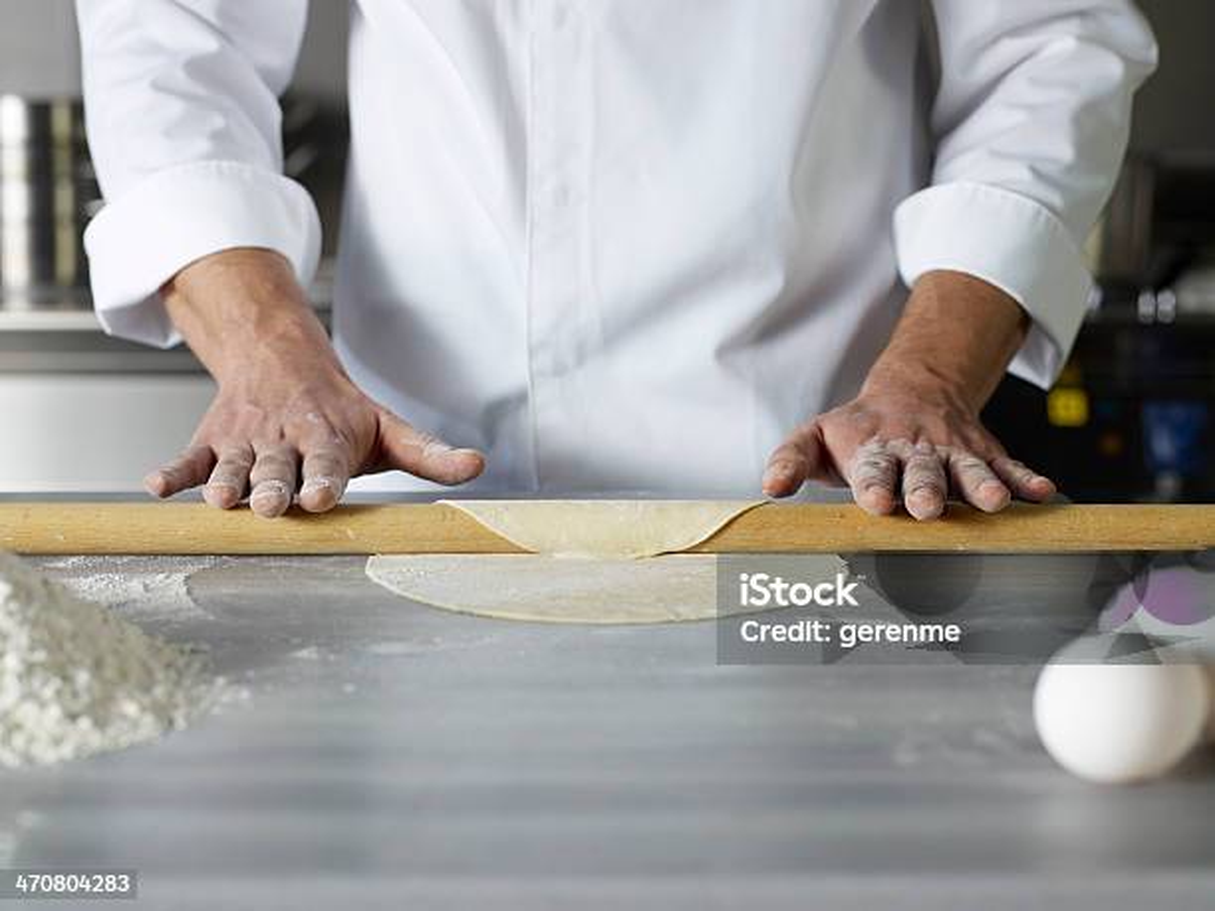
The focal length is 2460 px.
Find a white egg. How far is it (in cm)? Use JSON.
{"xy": [1120, 717], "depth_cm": 85.4}
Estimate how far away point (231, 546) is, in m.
1.101
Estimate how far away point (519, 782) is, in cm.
83.0
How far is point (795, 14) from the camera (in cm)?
126.4
